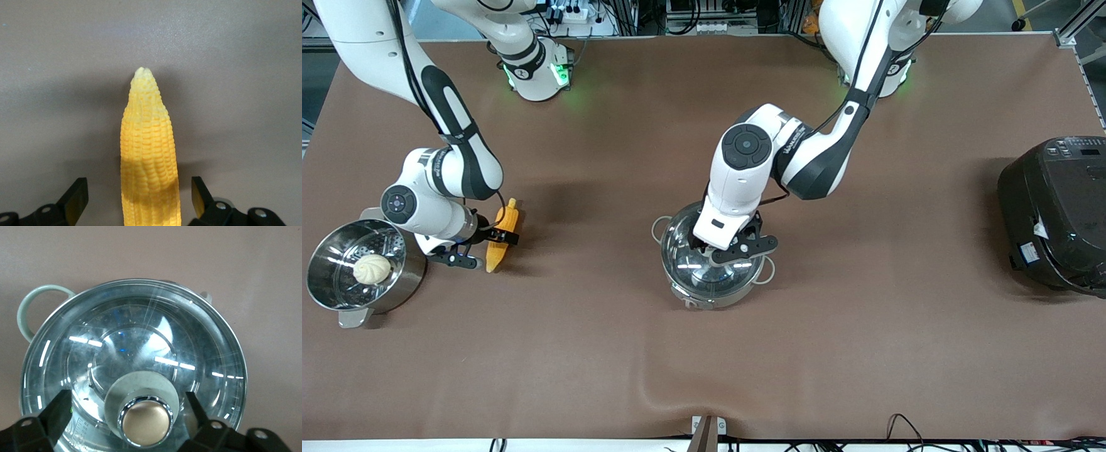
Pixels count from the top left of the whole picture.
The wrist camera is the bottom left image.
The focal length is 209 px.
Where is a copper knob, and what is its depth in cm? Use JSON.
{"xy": [146, 422], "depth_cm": 16.1}
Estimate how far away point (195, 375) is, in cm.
29.9
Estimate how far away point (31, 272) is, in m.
0.328
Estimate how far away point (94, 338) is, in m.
0.276
